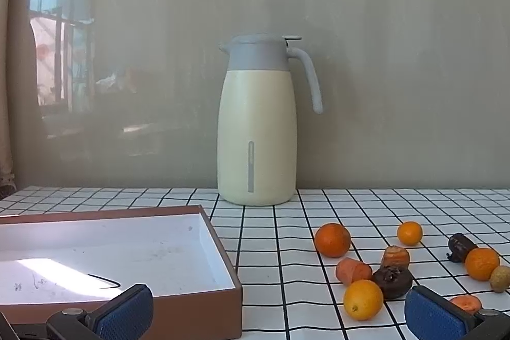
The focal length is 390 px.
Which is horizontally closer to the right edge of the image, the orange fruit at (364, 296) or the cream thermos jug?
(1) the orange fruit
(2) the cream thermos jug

1

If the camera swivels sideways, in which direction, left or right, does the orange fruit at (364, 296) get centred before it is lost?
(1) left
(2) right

2

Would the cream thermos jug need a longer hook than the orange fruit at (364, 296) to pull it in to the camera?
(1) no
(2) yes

2

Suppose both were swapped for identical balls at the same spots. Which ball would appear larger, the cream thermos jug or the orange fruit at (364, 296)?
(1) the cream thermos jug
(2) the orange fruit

2

